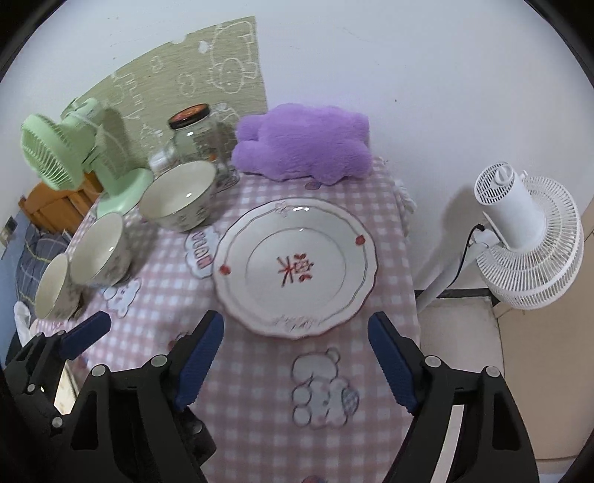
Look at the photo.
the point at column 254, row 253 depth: 27.8 cm
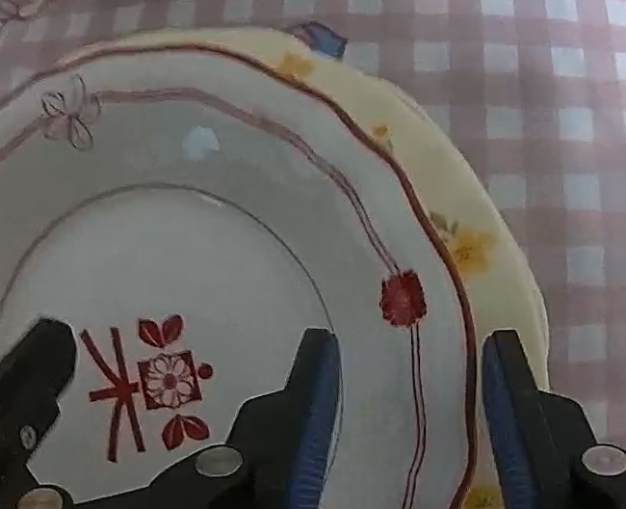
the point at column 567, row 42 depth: 18.5 cm
